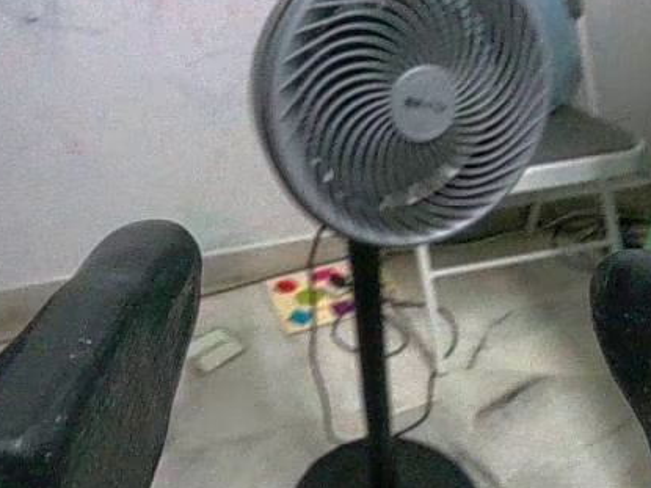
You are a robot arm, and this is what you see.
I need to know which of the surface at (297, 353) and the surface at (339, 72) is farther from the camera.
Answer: the surface at (297, 353)
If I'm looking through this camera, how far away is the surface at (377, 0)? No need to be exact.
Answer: approximately 19in
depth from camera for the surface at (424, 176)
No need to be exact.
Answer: approximately 22in
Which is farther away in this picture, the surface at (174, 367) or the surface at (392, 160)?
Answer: the surface at (392, 160)
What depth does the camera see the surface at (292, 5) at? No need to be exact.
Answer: approximately 19in
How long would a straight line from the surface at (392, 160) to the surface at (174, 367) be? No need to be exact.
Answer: approximately 18in
